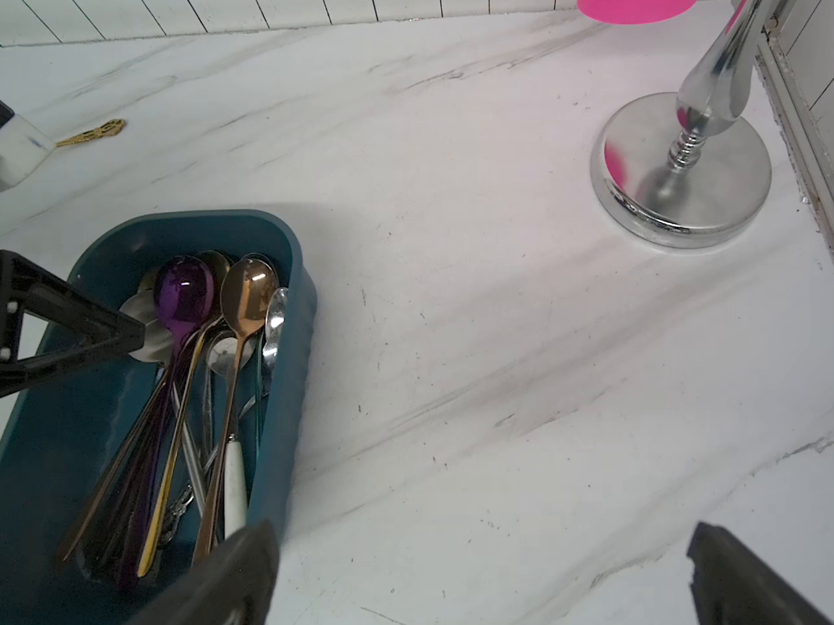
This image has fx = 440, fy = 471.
Suppose a hand presses on the camera-view right side of the spoon at pixel column 249, row 283 and shoves it sideways; will the spoon at pixel column 249, row 283 go away from the gripper or toward the gripper?
A: toward the gripper B: away from the gripper
-> B: away from the gripper
If this photo were printed on thin paper and viewed from the front, which side would the dark teal storage box at pixel column 28, row 600 be on, left or right?
A: right B: left
-> B: left
When the spoon at pixel column 249, row 283 is dragged toward the photo's centre, which side of it leads, right or left?
A: left B: right
-> B: right
